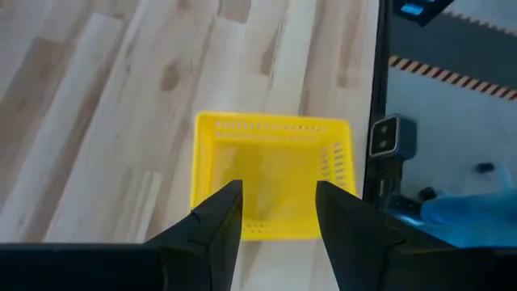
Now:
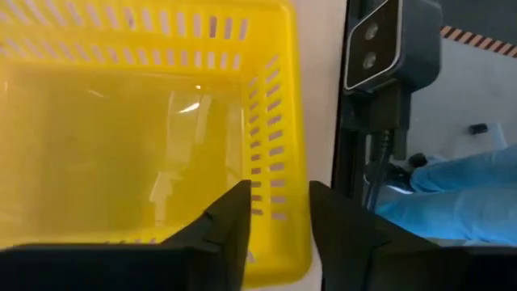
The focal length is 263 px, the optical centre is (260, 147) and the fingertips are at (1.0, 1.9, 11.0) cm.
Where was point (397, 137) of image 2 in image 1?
[397, 183]
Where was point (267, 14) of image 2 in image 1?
[334, 125]
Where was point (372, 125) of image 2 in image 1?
[384, 175]
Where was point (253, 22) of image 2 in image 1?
[325, 127]
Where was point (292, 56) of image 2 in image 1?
[350, 143]
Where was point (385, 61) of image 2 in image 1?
[390, 146]
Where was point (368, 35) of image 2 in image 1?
[382, 130]
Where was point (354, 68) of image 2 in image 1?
[375, 145]
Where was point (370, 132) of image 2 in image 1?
[383, 178]
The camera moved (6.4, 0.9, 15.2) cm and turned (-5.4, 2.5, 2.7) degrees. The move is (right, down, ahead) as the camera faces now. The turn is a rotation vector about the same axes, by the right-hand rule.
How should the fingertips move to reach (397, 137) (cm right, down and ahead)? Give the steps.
In image 1: (397, 183)
Lens distortion: small, but there's too little parallax to triangulate reliably
Depth by eye ≈ 13.3 cm
Right of the camera = (x - centre x) * depth / focal length = (397 - 260) * 13.3 / 263 = 6.9 cm
Down from the camera = (y - centre y) * depth / focal length = (137 - 147) * 13.3 / 263 = -0.5 cm
From the fingertips = (right, down, depth) - fingertips = (6.9, -0.5, 13.3) - (1.0, 1.9, 11.0) = (5.9, -2.4, 2.3) cm
Is that point where the fingertips would close? no
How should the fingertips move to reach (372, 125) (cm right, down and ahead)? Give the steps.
In image 1: (384, 175)
Lens distortion: small
Corrected for the turn = (384, 175) rotated by (5.4, -2.5, -2.7) degrees = (370, 144)
Shift in y = 144 - 125 = 19 px
Pixels from centre = 144 - 147 = -3 px
Depth = (focal length * move down - pixels from centre * move ahead) / shift = (263 * 0.9 - (-3) * 15.2) / 19 = (236.7 - (-45.6)) / 19 = 282.3 / 19 = 14.9 cm
Right of the camera = (x - centre x) * depth / focal length = (372 - 260) * 14.9 / 263 = 6.3 cm
Down from the camera = (y - centre y) * depth / focal length = (125 - 147) * 14.9 / 263 = -1.2 cm
From the fingertips = (right, down, depth) - fingertips = (6.3, -1.2, 14.9) - (1.0, 1.9, 11.0) = (5.3, -3.1, 3.9) cm
Is that point where the fingertips would close? no
